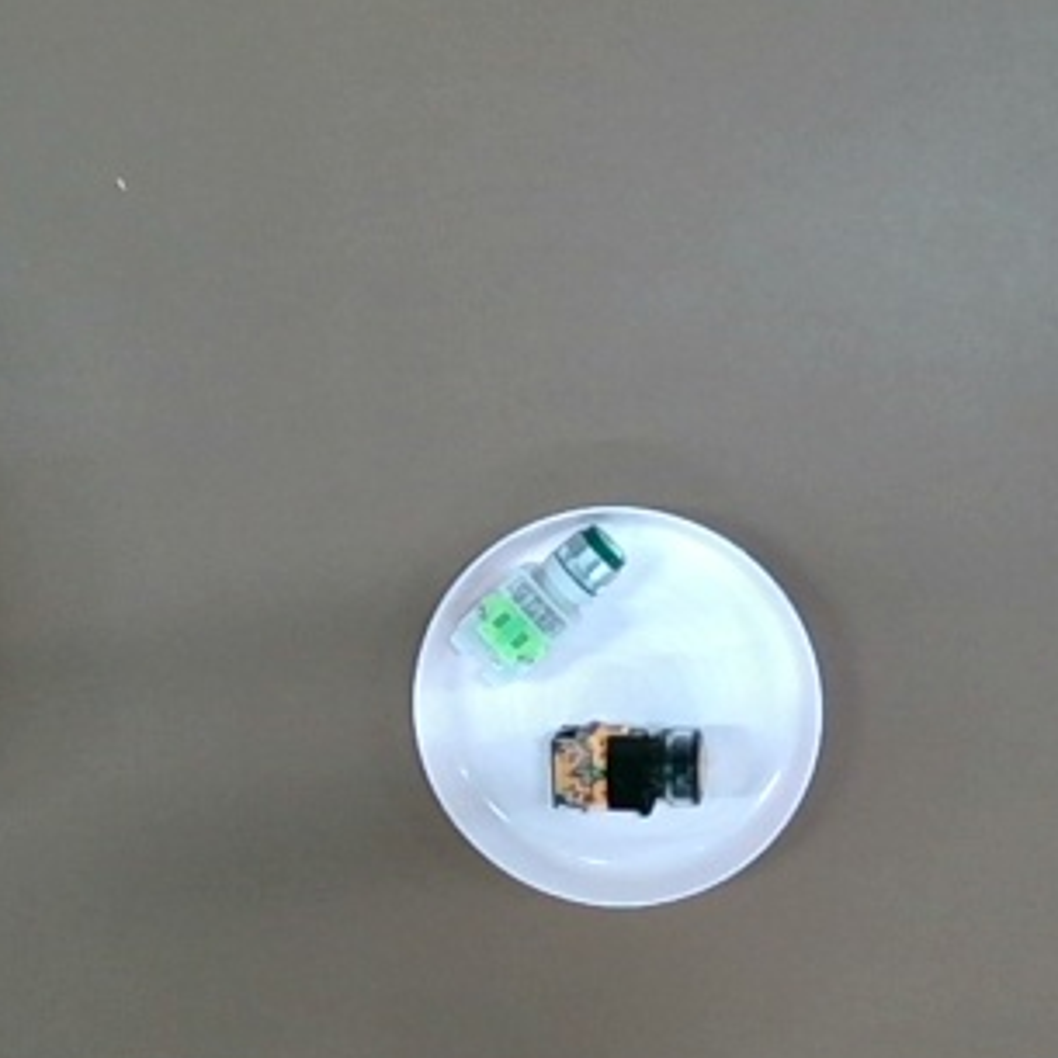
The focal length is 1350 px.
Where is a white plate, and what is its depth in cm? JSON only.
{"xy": [740, 813], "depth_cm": 62.0}
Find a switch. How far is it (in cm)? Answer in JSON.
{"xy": [626, 768], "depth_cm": 59.7}
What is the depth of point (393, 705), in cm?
62.6
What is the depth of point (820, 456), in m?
0.600
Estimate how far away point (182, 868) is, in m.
0.643
